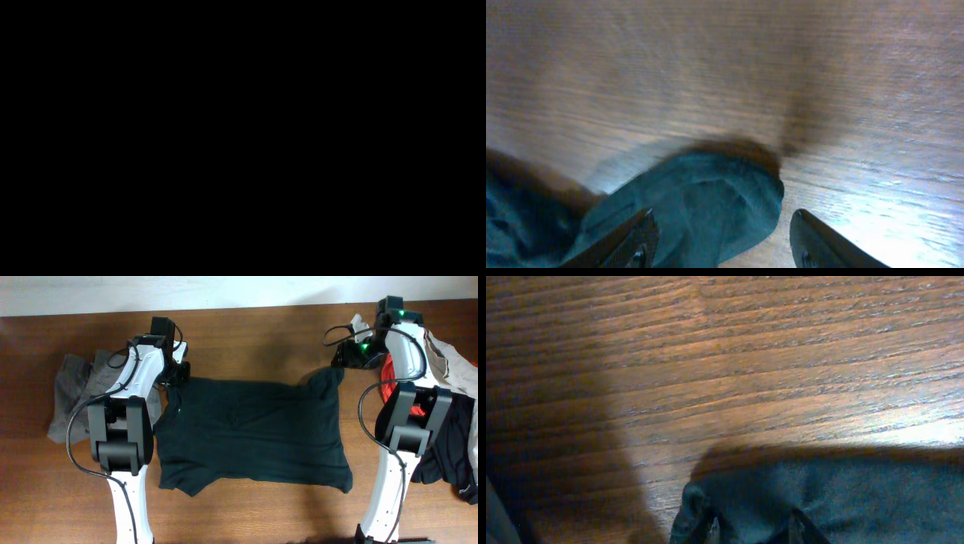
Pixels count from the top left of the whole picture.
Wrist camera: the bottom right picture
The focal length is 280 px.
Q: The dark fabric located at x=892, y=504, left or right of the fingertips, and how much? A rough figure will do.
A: From here, 5 centimetres right.
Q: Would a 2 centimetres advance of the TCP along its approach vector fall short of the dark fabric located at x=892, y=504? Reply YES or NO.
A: NO
